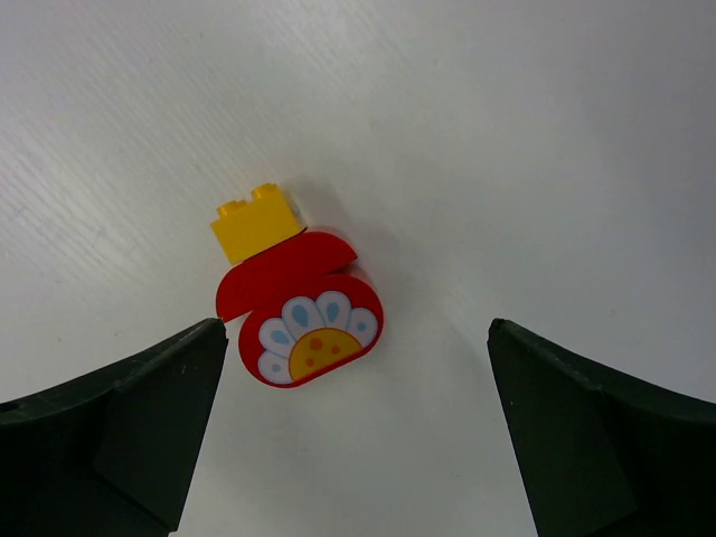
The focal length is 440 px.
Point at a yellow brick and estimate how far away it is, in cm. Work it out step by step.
Location: (252, 226)
Opposite edges: (218, 241), (290, 204)
Size in pixels = √((290 − 218)² + (241 − 204)²) = 81 px
Physical size ≈ 3.2 cm
Distance = focal length × physical size ÷ size in pixels = 440 × 3.2 ÷ 81 = 17.4 cm
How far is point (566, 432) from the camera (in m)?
0.092
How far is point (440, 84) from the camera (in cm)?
19.8
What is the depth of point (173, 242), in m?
0.207
